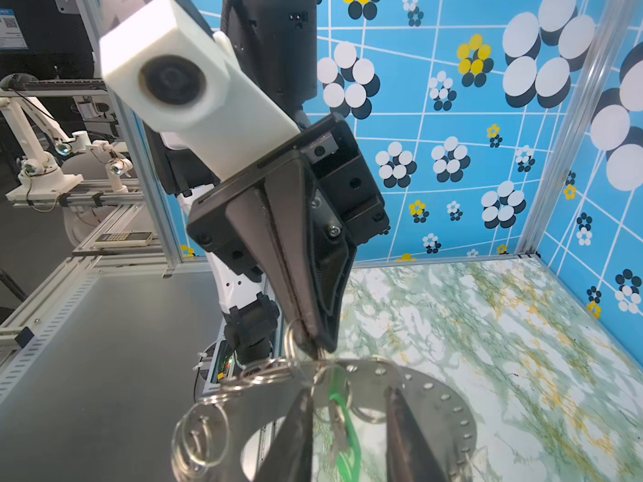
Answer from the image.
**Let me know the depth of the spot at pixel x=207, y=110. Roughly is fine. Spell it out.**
twelve centimetres

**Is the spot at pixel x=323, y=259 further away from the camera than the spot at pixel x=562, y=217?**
nope

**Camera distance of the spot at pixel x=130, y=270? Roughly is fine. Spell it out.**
eighty-two centimetres

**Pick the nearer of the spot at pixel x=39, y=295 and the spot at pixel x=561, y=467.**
the spot at pixel x=561, y=467

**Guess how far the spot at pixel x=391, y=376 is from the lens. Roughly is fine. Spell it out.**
eleven centimetres

